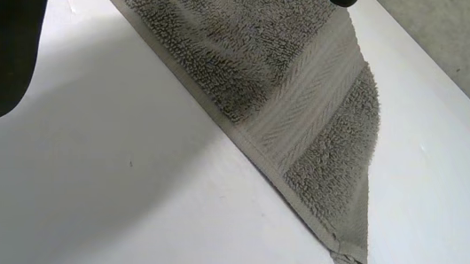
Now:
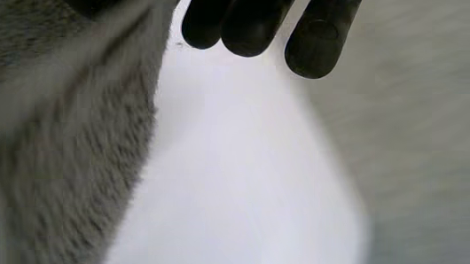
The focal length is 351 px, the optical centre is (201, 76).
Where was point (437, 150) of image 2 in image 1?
out of view
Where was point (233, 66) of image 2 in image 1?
[385, 40]
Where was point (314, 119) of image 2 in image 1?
[466, 86]
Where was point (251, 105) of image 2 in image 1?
[415, 74]
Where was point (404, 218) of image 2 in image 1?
out of view
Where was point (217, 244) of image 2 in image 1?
[465, 195]
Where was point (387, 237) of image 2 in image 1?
out of view
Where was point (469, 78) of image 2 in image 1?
out of view
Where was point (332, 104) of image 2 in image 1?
out of view
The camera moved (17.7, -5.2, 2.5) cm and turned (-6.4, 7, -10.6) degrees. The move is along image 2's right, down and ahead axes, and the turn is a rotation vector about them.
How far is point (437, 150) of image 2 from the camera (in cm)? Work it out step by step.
Match in image 1: out of view, so can't triangulate
Depth by eye ~ 53.7 cm
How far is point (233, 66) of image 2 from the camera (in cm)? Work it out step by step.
Match in image 1: (385, 40)
Lens distortion: small
Corrected for the turn = (385, 40) rotated by (6.4, -7, 10.6) degrees = (342, 32)
Shift in x = 342 - 233 = 109 px
Pixels from centre = 342 - 201 = 141 px
Depth = (focal length * move right - pixels from centre * move ahead) / shift = (351 * 17.7 - 141 * 2.5) / 109 = (6212.7 - 352.5) / 109 = 5860.2 / 109 = 53.8 cm
